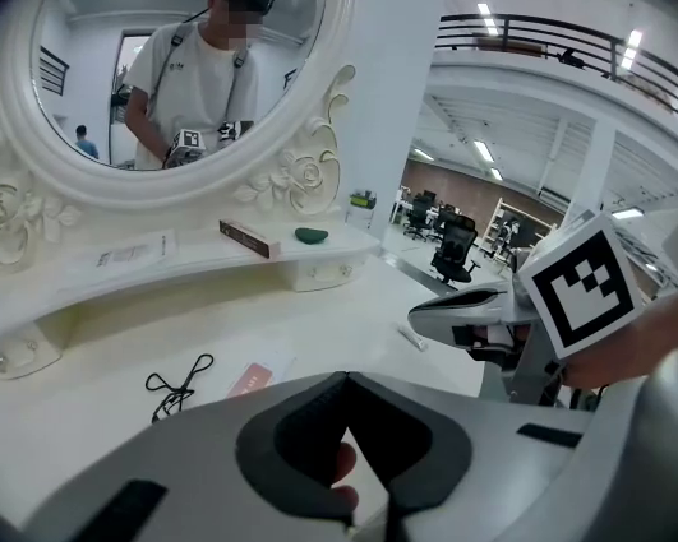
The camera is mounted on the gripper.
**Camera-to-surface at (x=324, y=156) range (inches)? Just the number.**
13.7

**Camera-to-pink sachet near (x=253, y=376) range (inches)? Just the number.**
7.0

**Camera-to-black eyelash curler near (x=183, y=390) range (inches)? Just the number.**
5.6

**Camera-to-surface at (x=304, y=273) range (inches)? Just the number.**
12.6

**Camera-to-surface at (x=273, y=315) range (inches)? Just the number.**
11.0

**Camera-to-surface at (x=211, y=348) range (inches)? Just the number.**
8.0

